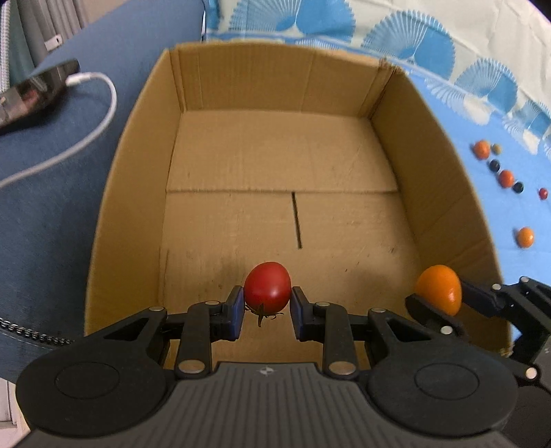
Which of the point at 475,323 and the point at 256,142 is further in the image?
the point at 256,142

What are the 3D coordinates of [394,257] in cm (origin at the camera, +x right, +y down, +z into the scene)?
(13.3, 2.9, 24.8)

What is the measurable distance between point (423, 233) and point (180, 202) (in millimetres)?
260

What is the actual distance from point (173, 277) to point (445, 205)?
268mm

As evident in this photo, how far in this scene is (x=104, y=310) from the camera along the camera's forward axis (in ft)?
0.40

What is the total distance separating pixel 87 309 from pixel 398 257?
0.901 feet

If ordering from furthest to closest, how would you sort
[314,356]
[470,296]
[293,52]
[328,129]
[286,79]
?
[328,129], [286,79], [293,52], [314,356], [470,296]

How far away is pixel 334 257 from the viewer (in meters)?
0.24

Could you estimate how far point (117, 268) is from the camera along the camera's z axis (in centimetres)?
14.4

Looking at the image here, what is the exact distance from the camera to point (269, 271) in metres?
0.15

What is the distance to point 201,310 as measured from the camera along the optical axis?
95 millimetres

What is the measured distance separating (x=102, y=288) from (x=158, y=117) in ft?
0.57

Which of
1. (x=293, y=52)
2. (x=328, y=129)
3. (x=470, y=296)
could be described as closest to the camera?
(x=470, y=296)

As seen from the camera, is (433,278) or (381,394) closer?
(381,394)

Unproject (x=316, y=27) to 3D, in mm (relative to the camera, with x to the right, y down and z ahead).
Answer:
(105, -445, 427)

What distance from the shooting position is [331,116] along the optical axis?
0.33 meters

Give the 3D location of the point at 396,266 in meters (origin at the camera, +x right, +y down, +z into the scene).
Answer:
(0.134, 0.039, 0.244)

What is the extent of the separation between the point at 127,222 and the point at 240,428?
16.2 cm

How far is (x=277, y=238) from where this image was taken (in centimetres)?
24.9

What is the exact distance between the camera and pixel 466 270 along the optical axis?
0.578ft

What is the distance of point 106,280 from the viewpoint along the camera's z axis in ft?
0.42

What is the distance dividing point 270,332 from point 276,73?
0.928ft

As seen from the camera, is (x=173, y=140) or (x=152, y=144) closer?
(x=152, y=144)
